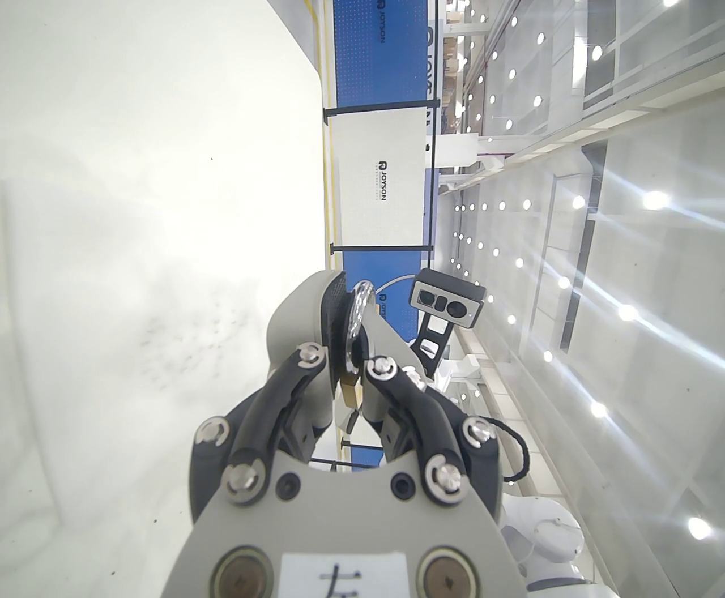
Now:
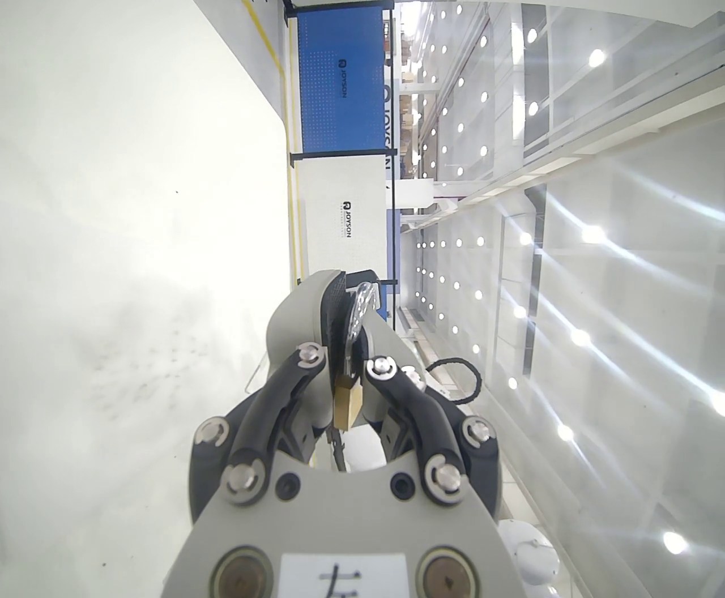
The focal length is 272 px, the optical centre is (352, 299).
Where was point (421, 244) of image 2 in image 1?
[460, 207]
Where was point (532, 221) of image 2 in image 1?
[587, 182]
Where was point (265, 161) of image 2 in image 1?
[300, 119]
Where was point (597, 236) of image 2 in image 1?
[659, 202]
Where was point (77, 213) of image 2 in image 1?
[113, 187]
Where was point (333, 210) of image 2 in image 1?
[368, 170]
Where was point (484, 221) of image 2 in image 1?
[533, 182]
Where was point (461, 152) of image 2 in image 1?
[511, 102]
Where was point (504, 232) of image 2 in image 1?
[554, 194]
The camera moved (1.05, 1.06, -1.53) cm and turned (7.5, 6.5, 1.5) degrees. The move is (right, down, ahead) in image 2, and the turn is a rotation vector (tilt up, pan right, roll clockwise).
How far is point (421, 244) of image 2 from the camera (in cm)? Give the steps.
Match in image 1: (460, 207)
Lens distortion: small
Without the rotation = (460, 207) rotated by (-7.5, -6.5, -1.5) degrees = (421, 246)
Parallax in y = 246 - 244 = 2 px, too small to triangulate
Estimated depth ≈ 723.6 cm
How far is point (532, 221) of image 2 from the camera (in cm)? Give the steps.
Match in image 1: (587, 182)
Lens distortion: too large to triangulate
Estimated depth ≈ 432.7 cm
